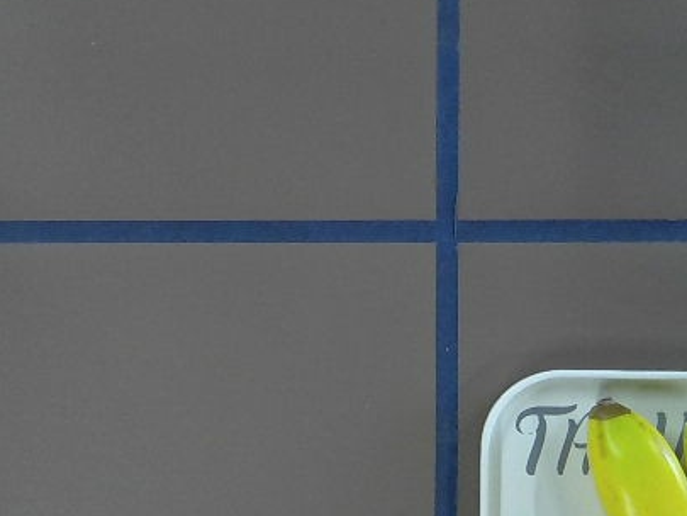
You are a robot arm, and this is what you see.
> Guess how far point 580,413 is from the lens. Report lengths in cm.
35 centimetres
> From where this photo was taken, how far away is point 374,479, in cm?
35 centimetres
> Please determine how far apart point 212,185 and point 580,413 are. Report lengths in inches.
8 inches
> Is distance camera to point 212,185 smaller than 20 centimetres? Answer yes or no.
no
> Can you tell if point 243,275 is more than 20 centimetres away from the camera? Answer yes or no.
yes
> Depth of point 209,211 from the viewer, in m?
0.35 metres
